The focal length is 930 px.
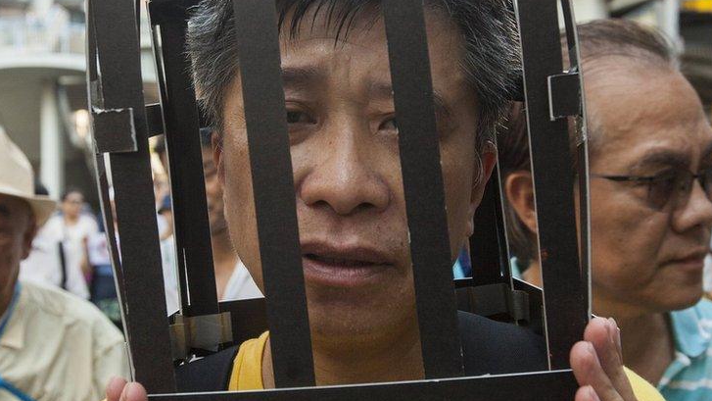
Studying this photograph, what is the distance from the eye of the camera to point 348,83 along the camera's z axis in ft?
4.16

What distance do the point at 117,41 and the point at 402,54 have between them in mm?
374

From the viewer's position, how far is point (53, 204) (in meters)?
3.45

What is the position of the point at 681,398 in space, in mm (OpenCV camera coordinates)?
(759, 462, 2187)

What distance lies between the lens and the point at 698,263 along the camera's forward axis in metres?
2.15

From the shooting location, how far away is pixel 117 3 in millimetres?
1216

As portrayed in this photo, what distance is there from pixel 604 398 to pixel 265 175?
514 millimetres

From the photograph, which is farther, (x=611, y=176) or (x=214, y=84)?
(x=611, y=176)

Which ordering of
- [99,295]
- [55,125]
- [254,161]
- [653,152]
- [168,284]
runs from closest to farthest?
1. [254,161]
2. [653,152]
3. [168,284]
4. [99,295]
5. [55,125]

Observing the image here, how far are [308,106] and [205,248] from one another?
441 millimetres

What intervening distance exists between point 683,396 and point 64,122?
27237 millimetres

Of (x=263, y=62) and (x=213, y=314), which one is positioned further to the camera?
(x=213, y=314)

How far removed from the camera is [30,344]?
322cm

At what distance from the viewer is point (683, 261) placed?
2.14 meters

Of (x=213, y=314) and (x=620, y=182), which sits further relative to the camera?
(x=620, y=182)

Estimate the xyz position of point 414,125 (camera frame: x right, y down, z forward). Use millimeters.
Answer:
(76, -98, 1206)

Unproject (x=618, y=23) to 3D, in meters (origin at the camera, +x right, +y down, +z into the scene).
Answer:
(0.64, -0.44, 2.30)

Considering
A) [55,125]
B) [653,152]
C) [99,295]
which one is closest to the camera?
[653,152]

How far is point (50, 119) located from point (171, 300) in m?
25.5

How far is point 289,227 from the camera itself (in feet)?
3.93

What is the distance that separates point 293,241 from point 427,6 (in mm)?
420

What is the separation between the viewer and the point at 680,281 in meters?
2.12

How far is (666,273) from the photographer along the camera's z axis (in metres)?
2.12
